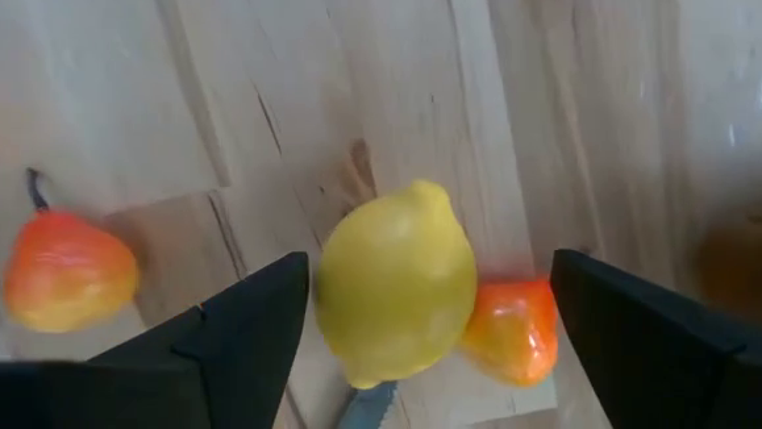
[request] Keeping the small orange fruit at (511, 330) visible while masking the yellow lemon, from which side of the image should a card slide in: right or left?
A: left
B: right
[reply] A
[request] When passing the yellow lemon over to the small orange fruit at (511, 330), does the object travel leftward in the photo?
A: yes
B: no
[reply] B
